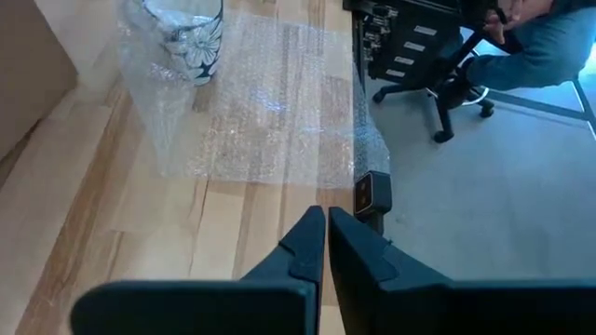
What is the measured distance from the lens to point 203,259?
12.84 inches

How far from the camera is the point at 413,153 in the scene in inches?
57.00

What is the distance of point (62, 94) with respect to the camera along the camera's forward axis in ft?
1.186

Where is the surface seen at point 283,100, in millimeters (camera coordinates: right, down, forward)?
(-25, -101, 439)

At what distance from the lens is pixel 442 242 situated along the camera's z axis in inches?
50.14

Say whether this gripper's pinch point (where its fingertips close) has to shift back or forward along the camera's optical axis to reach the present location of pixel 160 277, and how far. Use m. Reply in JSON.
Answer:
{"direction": "forward", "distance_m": 0.199}

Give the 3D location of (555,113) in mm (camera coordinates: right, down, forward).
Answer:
(1549, -346, 1811)

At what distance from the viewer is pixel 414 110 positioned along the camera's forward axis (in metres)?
1.571

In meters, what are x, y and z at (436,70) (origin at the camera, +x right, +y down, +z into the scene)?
(0.635, -0.467, 1.401)

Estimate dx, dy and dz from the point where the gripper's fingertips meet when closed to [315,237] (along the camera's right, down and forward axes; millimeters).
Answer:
(-6, -1, -31)

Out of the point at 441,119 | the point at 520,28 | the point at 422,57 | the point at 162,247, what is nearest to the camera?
the point at 162,247

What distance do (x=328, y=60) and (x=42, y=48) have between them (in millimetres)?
368

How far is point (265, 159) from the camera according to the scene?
1.291ft

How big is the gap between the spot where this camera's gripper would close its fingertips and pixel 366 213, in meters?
0.263

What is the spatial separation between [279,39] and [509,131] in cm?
166.3

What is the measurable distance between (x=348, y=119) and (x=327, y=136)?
4.8 cm

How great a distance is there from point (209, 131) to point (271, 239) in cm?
16.1

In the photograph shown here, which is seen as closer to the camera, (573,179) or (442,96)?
(442,96)

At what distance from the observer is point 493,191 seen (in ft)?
4.753

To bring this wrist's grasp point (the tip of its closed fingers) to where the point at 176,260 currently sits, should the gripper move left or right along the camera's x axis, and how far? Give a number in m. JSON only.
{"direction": "left", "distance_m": 0.142}

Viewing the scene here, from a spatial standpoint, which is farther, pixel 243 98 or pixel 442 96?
pixel 442 96

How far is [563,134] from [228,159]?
2133 millimetres

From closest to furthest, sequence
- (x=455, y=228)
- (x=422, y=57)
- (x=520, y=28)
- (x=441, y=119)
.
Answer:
(x=422, y=57), (x=520, y=28), (x=455, y=228), (x=441, y=119)

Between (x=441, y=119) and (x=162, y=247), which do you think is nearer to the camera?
(x=162, y=247)

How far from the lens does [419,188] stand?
136.6 centimetres

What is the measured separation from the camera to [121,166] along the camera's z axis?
1.137 ft

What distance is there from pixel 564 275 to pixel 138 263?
1.730 m
